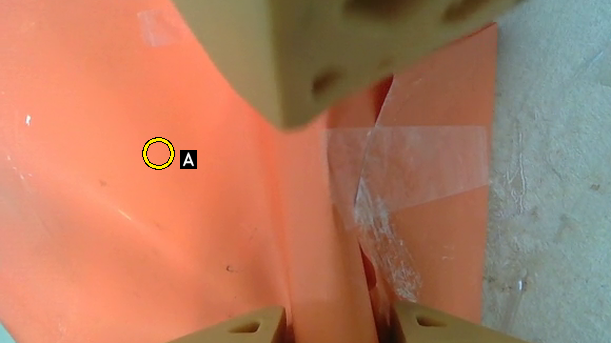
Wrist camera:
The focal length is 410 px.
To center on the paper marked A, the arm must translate left.
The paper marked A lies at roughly 121 millimeters from the camera.
